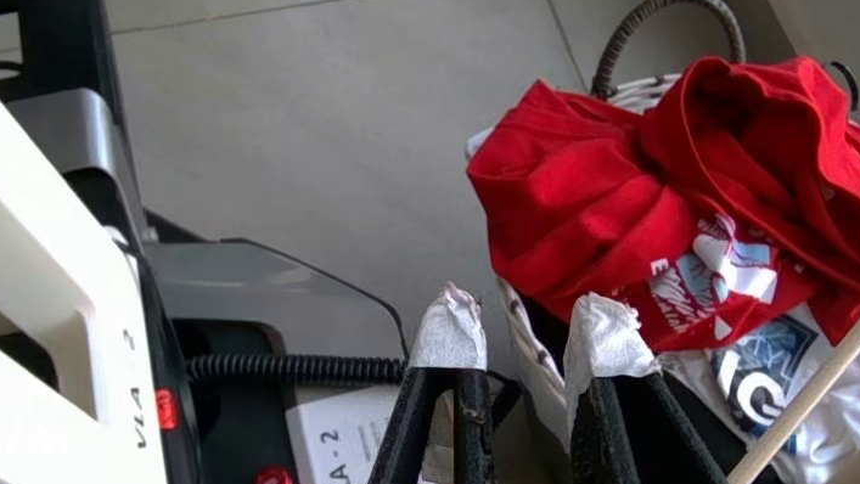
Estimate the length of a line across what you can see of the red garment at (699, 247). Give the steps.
Real size ≈ 19.2 cm
Opposite edges: (690, 67), (704, 346)
Size in the image = √((704 - 690)² + (346 - 67)²) = 279 px
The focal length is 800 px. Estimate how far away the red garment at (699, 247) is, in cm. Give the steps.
Depth = focal length × real size / size in the image = 800 × 19.2 / 279 = 55.1 cm
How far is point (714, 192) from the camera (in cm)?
53.9
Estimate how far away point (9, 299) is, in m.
0.344
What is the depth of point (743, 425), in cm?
53.1
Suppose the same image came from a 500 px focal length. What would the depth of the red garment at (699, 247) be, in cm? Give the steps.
Depth = focal length × real size / size in the image = 500 × 19.2 / 279 = 34.4 cm
